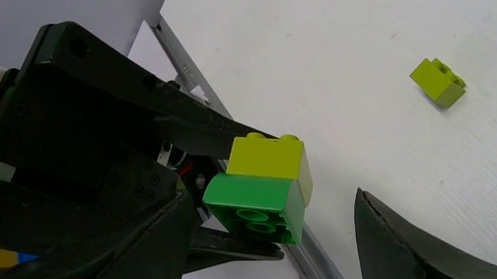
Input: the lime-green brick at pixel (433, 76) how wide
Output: 0.025m
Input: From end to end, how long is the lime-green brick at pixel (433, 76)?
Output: 0.041m
